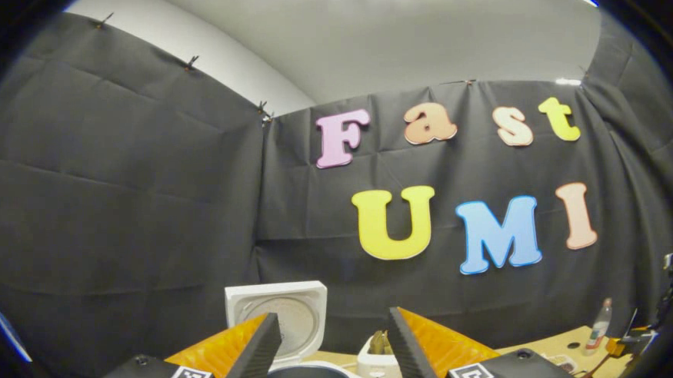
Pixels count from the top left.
Operator: Need to know if the spot at pixel (x=288, y=50) is further from the camera than the spot at pixel (x=294, y=331). (Y/N)
Robot: Y.
Operator: Compute the depth of the spot at pixel (x=188, y=111) in camera coordinates.
Robot: ~0.95 metres.
Operator: Which lies at the greater depth: the spot at pixel (x=157, y=206) or the spot at pixel (x=313, y=83)?
Robot: The spot at pixel (x=313, y=83).
